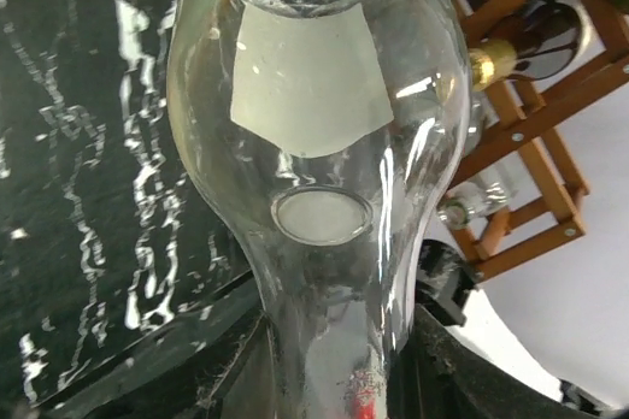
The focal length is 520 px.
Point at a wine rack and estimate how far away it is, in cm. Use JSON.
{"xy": [530, 111], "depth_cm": 47.9}
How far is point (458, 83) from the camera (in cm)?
12.3
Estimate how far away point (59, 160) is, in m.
0.230
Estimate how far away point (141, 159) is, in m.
0.276
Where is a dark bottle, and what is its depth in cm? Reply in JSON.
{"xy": [538, 39], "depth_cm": 44.2}
